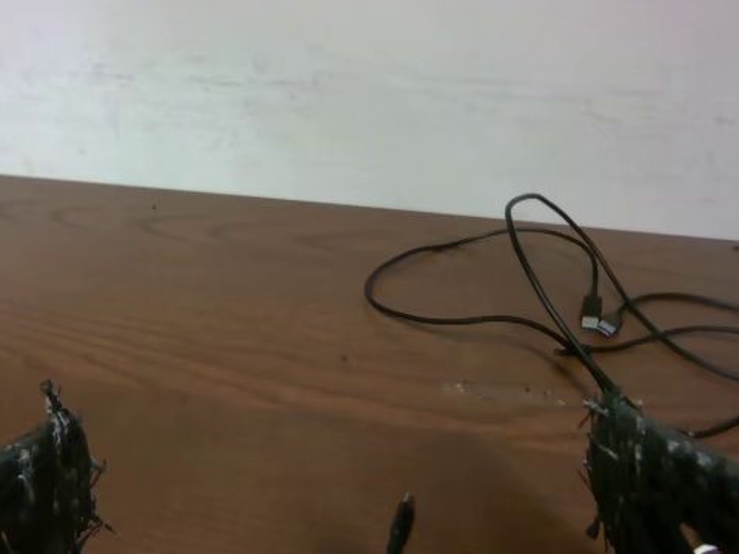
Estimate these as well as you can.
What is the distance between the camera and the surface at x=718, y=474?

The camera is 2.7 in from the surface at x=718, y=474.

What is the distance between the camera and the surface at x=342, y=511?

The camera is 10.6 in from the surface at x=342, y=511.

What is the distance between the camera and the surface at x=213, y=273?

The camera is 18.6 in from the surface at x=213, y=273.

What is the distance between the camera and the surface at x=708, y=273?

The camera is 20.8 in from the surface at x=708, y=273.

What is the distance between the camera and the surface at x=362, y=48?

The camera is 21.2 in from the surface at x=362, y=48.

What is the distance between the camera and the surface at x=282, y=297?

The camera is 17.5 in from the surface at x=282, y=297.

